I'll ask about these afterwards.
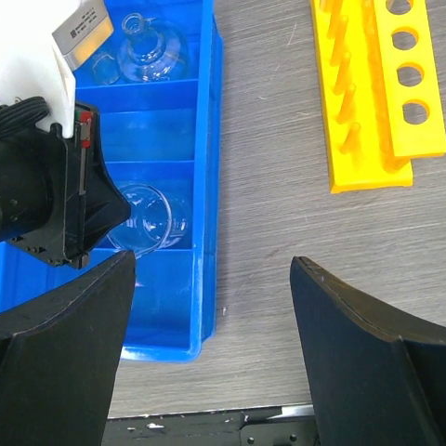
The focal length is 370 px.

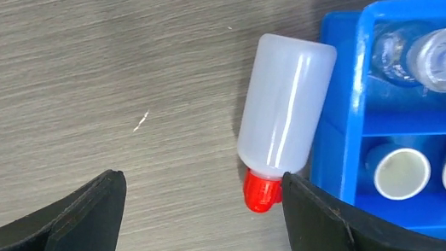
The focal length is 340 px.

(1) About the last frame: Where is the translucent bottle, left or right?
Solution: right
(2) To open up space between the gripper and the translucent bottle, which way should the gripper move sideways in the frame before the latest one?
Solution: right
